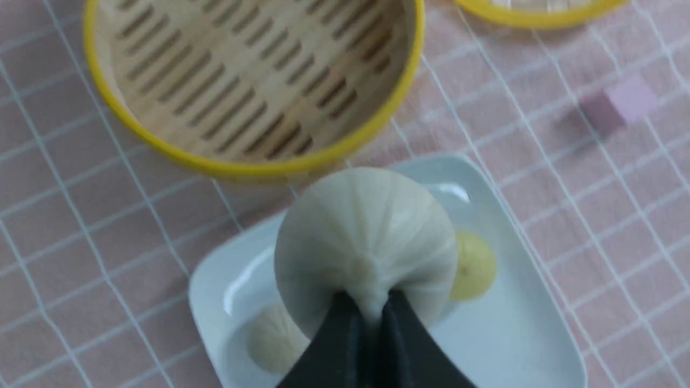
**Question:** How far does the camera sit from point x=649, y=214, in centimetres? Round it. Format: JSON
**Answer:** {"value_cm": 41}

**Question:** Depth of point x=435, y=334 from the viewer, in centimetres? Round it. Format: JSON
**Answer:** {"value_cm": 37}

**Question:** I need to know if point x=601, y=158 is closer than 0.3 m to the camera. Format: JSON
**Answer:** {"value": false}

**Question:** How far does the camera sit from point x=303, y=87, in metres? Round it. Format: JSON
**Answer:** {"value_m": 0.35}

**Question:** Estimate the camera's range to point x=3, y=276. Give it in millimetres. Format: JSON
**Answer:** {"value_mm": 343}

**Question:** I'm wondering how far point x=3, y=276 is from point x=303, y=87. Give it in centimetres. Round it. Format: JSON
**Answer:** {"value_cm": 25}

